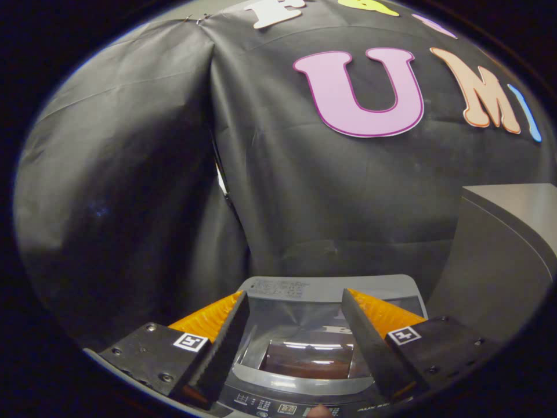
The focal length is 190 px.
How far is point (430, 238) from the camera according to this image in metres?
0.308

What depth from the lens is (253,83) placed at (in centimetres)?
32.9

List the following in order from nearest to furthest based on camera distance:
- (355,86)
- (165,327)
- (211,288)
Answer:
(165,327) < (355,86) < (211,288)

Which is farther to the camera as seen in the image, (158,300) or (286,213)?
(286,213)

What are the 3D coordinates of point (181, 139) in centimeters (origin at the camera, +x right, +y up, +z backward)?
(-20.1, 16.4, -33.1)

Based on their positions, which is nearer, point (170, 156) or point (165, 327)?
point (165, 327)

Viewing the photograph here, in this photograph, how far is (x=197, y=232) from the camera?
0.395 metres

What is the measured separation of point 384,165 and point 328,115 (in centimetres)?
15.2

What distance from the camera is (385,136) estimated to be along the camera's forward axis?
29.2cm

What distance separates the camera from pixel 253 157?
40.2 centimetres

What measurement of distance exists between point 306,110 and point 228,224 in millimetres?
346

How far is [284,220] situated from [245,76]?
401 mm

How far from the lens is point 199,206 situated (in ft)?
1.322

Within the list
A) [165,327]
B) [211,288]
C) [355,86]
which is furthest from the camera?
[211,288]

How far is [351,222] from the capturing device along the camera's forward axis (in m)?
0.376

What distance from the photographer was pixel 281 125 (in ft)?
1.194

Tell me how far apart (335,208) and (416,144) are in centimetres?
22.9

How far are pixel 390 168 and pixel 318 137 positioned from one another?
15.6 cm

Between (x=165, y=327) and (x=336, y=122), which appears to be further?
(x=336, y=122)

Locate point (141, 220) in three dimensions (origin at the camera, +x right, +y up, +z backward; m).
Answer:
(-0.241, -0.020, -0.271)

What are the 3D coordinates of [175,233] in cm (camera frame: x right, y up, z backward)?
(-20.8, -5.2, -34.0)

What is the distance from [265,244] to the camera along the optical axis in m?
0.466

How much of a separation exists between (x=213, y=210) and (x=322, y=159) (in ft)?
0.913
